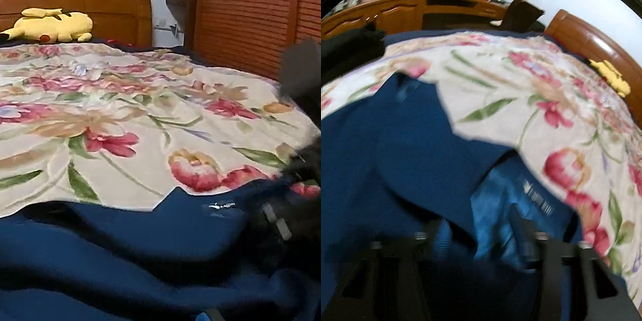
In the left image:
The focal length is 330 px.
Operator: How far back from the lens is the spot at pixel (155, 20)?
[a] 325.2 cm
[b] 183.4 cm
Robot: [b]
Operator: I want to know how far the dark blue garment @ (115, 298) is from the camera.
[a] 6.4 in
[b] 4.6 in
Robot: [a]
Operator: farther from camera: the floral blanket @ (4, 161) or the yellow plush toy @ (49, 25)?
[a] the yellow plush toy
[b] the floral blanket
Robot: [a]
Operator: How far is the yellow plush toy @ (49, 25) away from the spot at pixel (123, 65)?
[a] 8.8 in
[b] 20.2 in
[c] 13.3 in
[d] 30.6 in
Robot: [b]
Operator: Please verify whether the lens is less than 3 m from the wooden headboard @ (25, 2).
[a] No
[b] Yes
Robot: [b]
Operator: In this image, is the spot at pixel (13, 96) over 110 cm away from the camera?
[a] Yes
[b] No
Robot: [b]
